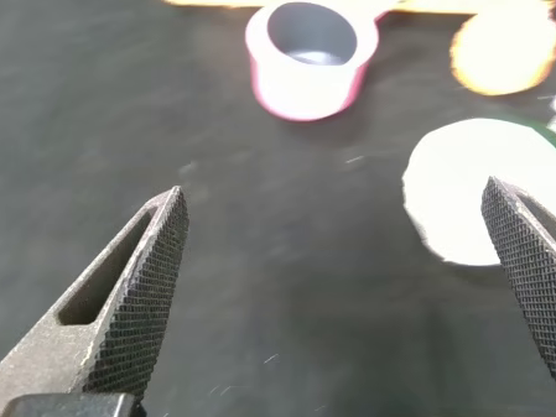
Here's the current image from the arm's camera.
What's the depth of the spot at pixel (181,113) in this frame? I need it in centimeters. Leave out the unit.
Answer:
32.4
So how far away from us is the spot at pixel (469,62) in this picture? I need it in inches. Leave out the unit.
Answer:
13.2
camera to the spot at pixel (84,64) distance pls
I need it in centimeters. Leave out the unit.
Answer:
34.8
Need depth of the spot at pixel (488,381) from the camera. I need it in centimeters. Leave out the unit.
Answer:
23.1
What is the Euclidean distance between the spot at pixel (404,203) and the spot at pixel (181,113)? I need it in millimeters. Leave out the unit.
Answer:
188
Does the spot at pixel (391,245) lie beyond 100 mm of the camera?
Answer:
yes
